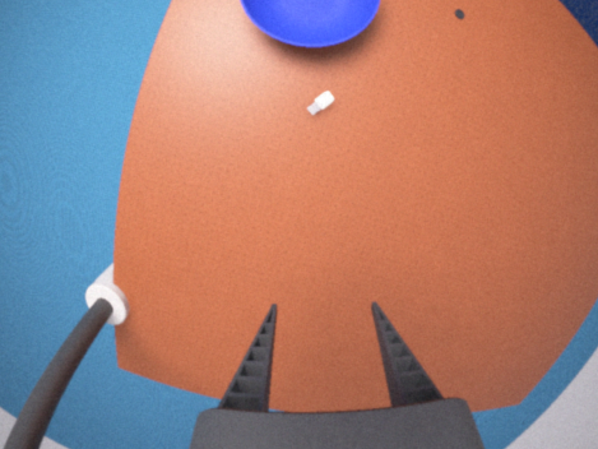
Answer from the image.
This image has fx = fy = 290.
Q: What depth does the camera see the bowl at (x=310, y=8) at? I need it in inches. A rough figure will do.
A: 12 in
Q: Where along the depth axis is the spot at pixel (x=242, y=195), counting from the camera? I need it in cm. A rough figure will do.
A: 41 cm
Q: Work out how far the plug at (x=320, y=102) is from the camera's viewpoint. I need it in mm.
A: 359 mm
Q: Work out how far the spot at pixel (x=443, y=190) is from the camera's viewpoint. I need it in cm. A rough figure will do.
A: 42 cm
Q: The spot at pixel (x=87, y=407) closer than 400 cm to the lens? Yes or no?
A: yes
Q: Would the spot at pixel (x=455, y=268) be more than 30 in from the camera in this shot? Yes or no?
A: no
